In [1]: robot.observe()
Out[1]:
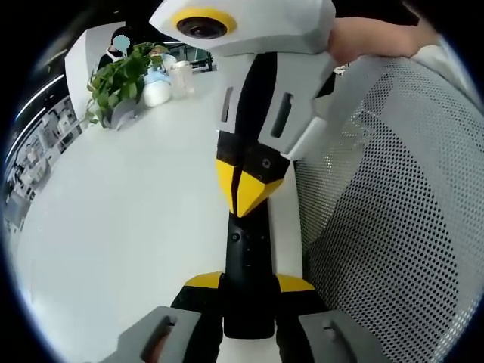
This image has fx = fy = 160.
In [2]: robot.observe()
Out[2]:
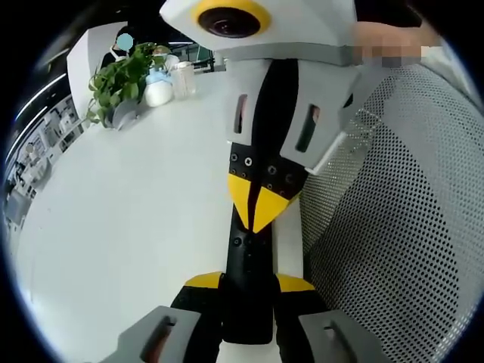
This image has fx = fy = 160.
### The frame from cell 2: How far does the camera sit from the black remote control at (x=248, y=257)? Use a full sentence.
The estimated depth of the black remote control at (x=248, y=257) from the camera is 129 mm.

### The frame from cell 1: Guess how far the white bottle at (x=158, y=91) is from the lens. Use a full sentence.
From the lens, the white bottle at (x=158, y=91) is about 407 mm away.

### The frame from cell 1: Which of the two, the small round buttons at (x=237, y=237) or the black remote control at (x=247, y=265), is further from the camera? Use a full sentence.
As for the small round buttons at (x=237, y=237) and the black remote control at (x=247, y=265), the farther away is the small round buttons.

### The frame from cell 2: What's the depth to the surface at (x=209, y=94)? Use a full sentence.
Seen from the camera, the surface at (x=209, y=94) lies at a depth of 481 mm.

